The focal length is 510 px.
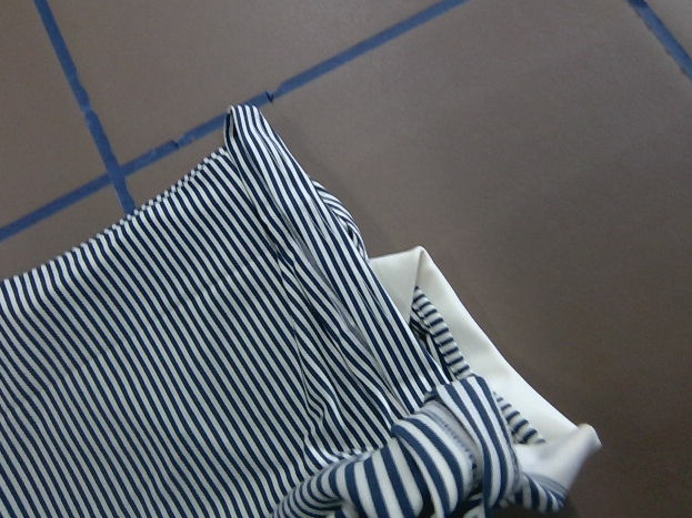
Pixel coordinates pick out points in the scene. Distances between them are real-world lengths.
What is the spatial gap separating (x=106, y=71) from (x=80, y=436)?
0.270m

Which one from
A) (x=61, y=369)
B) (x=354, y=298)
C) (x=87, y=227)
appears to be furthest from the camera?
(x=87, y=227)

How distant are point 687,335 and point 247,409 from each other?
0.901 ft

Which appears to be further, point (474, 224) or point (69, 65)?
point (69, 65)

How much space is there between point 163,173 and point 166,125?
0.038 meters

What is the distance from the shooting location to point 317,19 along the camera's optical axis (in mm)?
393

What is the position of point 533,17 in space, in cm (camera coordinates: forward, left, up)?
(37.6, -13.8, 17.8)

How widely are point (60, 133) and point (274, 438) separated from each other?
0.918 feet

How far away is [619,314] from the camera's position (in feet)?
1.053

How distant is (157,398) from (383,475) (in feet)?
0.550

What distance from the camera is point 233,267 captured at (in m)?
0.339

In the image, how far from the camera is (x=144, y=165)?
377mm

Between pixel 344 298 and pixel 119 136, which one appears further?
pixel 119 136

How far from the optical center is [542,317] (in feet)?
1.068

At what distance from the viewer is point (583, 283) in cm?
32.8

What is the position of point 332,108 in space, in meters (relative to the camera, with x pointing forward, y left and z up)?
(0.373, 0.010, 0.110)

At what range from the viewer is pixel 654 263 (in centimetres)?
32.6

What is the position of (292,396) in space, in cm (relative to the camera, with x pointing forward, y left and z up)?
(31.7, 3.3, -8.5)

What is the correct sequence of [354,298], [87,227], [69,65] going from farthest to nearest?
[69,65] → [87,227] → [354,298]

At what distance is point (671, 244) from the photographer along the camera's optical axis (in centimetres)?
32.8

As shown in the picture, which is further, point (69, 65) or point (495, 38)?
point (69, 65)

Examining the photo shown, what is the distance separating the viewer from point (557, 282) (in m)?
0.330

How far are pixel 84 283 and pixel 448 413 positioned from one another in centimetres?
25.4
